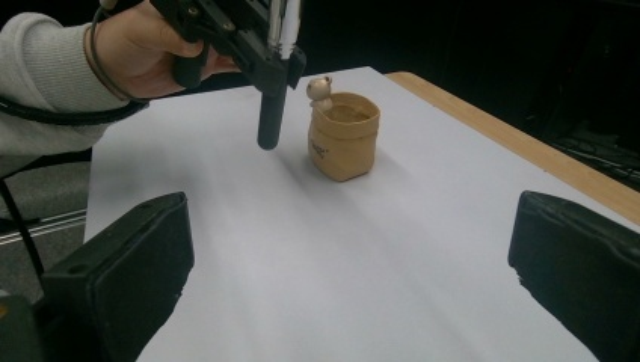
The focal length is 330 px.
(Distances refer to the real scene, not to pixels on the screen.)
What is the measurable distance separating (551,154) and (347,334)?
40.8 cm

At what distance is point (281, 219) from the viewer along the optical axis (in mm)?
325

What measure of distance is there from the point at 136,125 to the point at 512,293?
1.597 feet

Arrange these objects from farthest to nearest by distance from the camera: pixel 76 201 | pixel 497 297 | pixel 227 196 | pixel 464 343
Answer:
1. pixel 76 201
2. pixel 227 196
3. pixel 497 297
4. pixel 464 343

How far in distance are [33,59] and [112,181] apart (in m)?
0.139

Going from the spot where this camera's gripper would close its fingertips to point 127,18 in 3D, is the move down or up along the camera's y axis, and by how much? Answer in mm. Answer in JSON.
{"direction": "up", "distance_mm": 132}

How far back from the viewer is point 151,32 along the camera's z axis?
23.8 cm

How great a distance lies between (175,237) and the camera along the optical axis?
0.257 feet

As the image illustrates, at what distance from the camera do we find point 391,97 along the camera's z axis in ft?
1.818

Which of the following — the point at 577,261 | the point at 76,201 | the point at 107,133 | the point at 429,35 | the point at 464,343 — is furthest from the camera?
the point at 76,201

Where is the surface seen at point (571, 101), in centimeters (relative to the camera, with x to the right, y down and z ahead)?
(101.5, -32.3, 130.6)

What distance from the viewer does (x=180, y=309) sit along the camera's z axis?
9.74 inches

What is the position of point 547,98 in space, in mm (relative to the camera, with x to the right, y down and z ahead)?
(908, -331, 1292)

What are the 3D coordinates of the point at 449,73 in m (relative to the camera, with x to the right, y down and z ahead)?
(0.558, -0.467, 1.397)

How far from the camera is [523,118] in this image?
137.0cm

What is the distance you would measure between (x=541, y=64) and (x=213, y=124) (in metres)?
1.307

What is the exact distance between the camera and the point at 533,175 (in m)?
0.392

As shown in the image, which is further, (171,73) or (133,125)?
(133,125)

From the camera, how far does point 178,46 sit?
0.772 feet

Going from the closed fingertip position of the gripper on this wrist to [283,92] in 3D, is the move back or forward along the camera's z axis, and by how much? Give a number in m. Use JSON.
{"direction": "forward", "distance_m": 0.107}

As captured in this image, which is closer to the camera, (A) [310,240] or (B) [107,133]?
(A) [310,240]

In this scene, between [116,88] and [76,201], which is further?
[76,201]

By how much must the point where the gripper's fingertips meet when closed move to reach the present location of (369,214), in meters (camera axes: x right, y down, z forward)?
(0.042, 0.025, 0.221)

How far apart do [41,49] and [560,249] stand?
360mm

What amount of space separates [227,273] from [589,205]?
0.379 m

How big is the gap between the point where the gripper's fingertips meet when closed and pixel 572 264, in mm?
63

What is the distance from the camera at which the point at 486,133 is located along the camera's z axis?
0.497 metres
